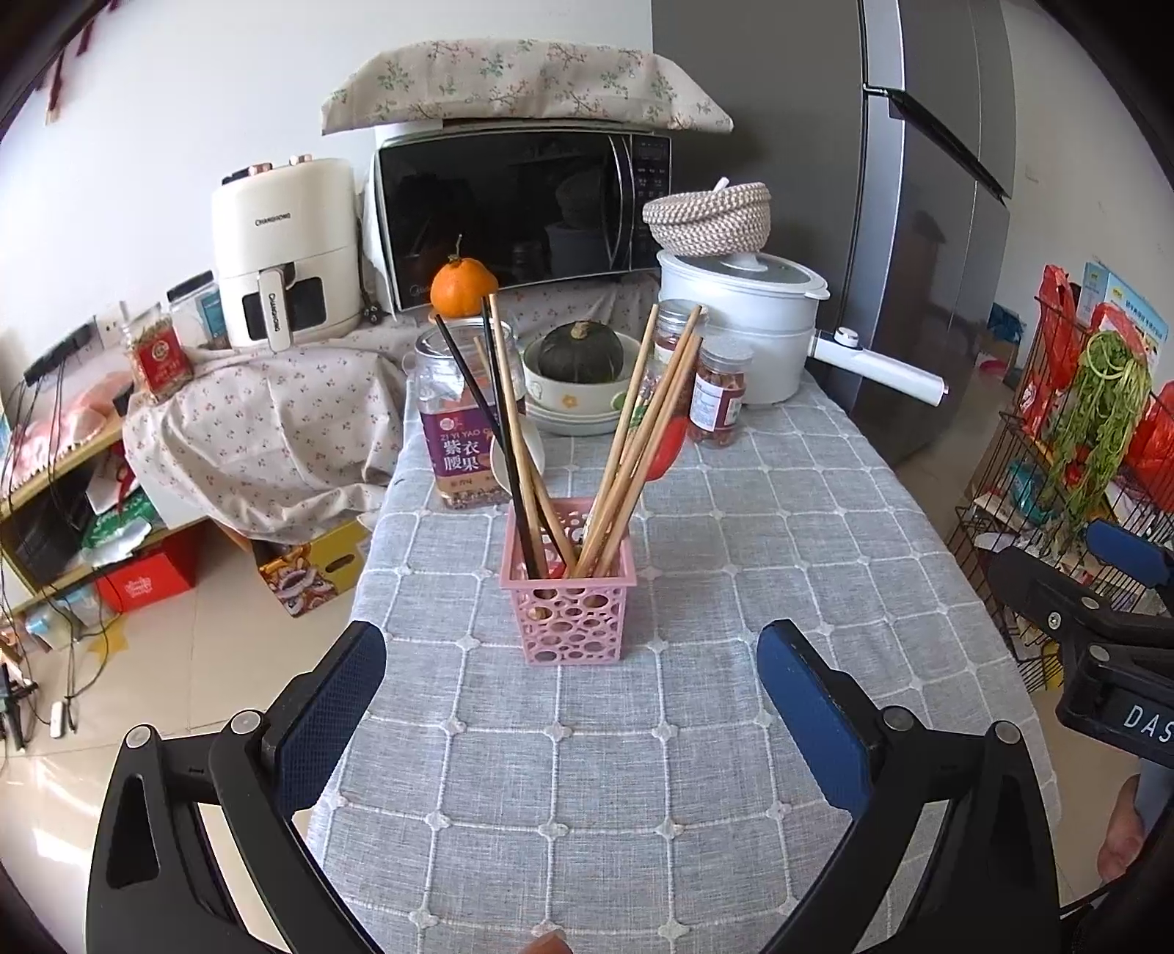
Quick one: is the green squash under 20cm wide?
Yes.
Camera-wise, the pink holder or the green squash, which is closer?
The pink holder.
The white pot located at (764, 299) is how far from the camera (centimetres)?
45.7cm.
